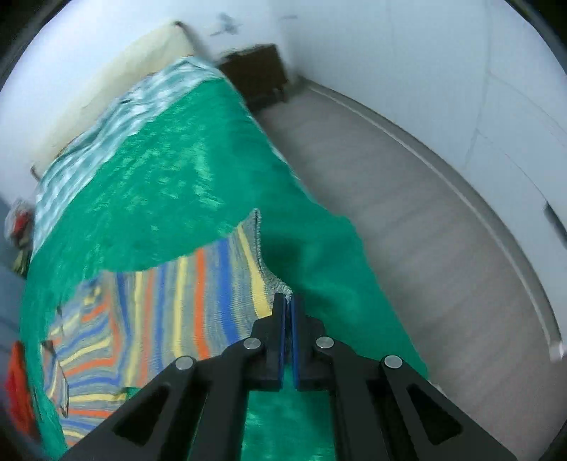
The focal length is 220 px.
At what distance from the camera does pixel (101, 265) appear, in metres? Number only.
0.280
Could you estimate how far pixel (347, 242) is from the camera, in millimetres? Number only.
168
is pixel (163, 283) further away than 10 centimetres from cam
yep
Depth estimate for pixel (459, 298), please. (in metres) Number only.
0.477
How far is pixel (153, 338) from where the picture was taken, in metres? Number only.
0.167
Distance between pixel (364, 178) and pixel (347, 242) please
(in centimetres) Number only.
66.0
